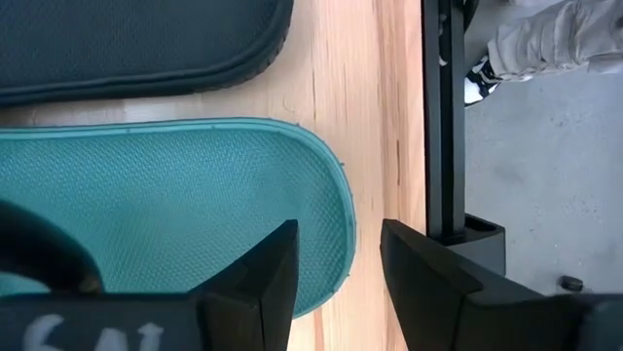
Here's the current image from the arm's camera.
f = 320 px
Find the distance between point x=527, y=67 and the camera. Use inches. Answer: 33.1 inches
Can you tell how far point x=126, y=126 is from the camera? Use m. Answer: 0.098 meters
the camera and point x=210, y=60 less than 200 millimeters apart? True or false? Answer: True
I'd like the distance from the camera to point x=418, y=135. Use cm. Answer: 14.3 centimeters
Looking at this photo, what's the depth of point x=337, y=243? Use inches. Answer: 4.4 inches
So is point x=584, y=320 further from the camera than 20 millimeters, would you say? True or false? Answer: True
